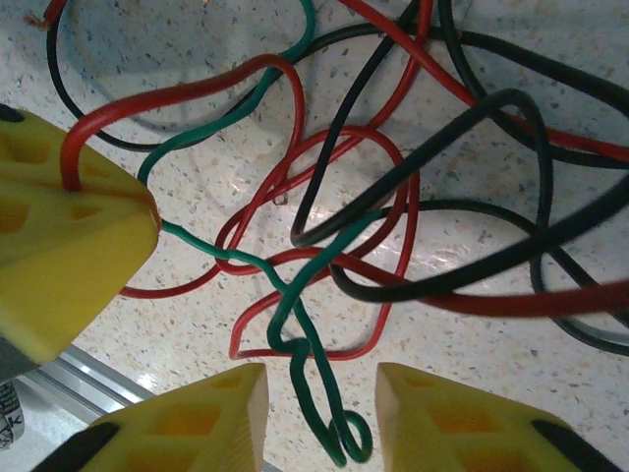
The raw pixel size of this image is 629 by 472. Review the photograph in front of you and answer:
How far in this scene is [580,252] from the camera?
0.376 ft

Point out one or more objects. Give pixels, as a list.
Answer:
- green cable (305,344)

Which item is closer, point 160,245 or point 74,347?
point 160,245

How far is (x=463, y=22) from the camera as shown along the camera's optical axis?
10.4 cm

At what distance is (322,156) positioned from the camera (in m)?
0.122

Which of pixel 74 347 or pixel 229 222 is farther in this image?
pixel 74 347

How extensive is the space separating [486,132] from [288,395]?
0.149 metres

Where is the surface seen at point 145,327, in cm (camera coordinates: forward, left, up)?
(21.4, 9.5, -4.9)

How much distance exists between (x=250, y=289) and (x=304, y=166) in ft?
0.211

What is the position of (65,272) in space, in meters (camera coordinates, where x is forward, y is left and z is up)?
(0.076, 0.050, -0.007)

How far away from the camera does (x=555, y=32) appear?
0.319 feet

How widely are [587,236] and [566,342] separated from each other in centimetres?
3.8

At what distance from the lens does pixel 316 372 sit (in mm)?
177

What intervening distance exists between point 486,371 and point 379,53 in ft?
0.384

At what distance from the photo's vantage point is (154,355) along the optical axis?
221 millimetres

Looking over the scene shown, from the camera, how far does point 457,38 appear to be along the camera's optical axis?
0.341ft

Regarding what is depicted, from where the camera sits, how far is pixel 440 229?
12.9cm
